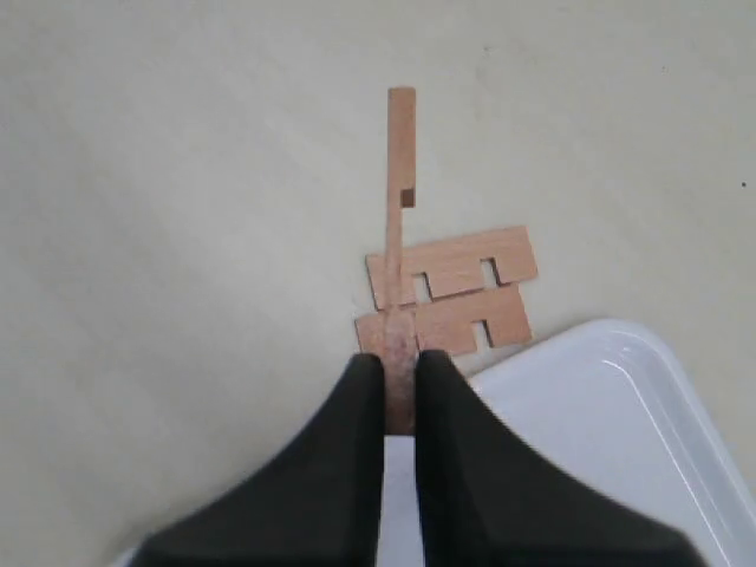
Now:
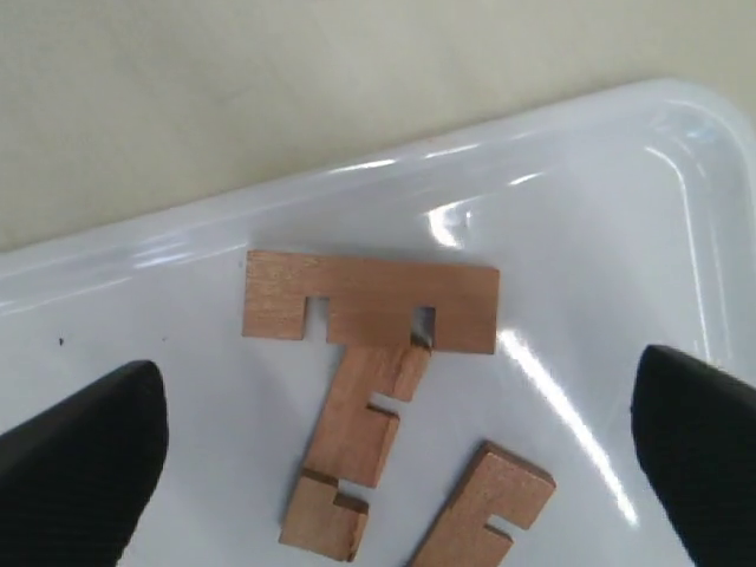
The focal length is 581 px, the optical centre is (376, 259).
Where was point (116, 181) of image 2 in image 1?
[259, 452]
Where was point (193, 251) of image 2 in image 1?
hidden
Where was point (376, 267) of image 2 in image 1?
hidden
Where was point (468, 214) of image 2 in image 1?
hidden
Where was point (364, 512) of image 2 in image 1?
out of view
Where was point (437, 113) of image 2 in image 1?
[472, 366]
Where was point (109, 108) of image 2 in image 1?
[252, 400]
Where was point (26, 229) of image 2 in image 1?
[193, 503]
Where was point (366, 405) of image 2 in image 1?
out of view
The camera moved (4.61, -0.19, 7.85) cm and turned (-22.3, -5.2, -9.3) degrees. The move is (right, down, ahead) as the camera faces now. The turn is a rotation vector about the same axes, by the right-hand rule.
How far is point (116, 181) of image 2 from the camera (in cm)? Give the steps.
In image 1: (259, 452)
Lens distortion: small
Without the rotation = (259, 452) rotated by (22.3, 5.2, 9.3) degrees = (307, 203)
Disparity in x = 307 - 116 = 191 px
Pixels from centre = 307 - 376 = -69 px
Depth = (focal length * move right - pixels from centre * move ahead) / disparity = (581 * 4.61 - (-69) * 7.85) / 191 = (2678.41 - (-541.65)) / 191 = 3220.06 / 191 = 16.9 cm
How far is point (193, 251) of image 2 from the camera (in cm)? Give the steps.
In image 1: hidden, so can't triangulate
Estimated depth: about 17.2 cm
